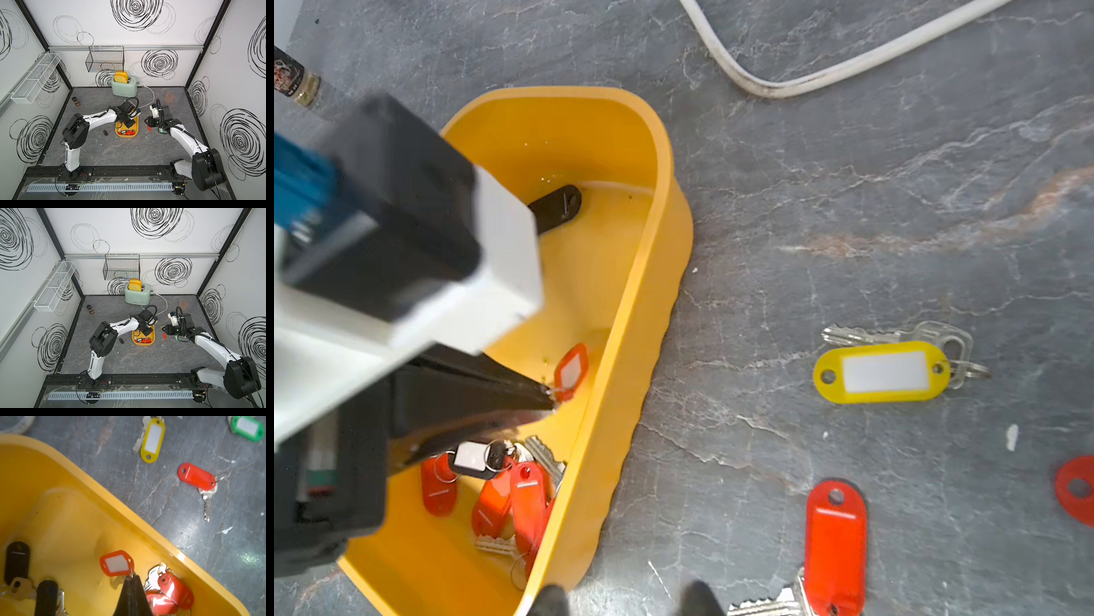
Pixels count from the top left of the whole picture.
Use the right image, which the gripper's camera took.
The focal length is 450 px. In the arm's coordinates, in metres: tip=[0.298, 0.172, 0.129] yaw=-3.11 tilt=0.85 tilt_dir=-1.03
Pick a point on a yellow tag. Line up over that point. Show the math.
Yellow tag: at (881, 371)
Spot straight below the gripper: (760, 525)
Offset right in the image ≈ 0.053 m
Offset up in the image ≈ 0.058 m
Image right, in the arm's axes = (cos(yaw), sin(yaw)) = (cos(-3.11), sin(-3.11)) = (-1.000, -0.032)
Image up, in the arm's axes = (-sin(yaw), cos(yaw)) = (0.032, -1.000)
Move = offset right × image right + offset up × image up = 0.053 × (-1.000, -0.032) + 0.058 × (0.032, -1.000) = (-0.051, -0.060) m
Goal = tip + move = (0.298, 0.172) + (-0.051, -0.060) = (0.247, 0.112) m
Distance to move = √((-0.051)² + (-0.060)²) = 0.079 m
Lined up already (within 0.02 m)? 0.079 ≥ 0.02, so no
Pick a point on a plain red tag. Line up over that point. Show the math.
Plain red tag: at (833, 551)
Spot straight below the gripper: (760, 525)
Offset right in the image ≈ 0.029 m
Offset up in the image ≈ -0.007 m
Image right, in the arm's axes = (cos(yaw), sin(yaw)) = (cos(-3.11), sin(-3.11)) = (-1.000, -0.032)
Image up, in the arm's axes = (-sin(yaw), cos(yaw)) = (0.032, -1.000)
Move = offset right × image right + offset up × image up = 0.029 × (-1.000, -0.032) + (-0.007) × (0.032, -1.000) = (-0.029, 0.006) m
Goal = tip + move = (0.298, 0.172) + (-0.029, 0.006) = (0.269, 0.178) m
Distance to move = √((-0.029)² + 0.006²) = 0.030 m
Lined up already (within 0.02 m)? 0.030 ≥ 0.02, so no
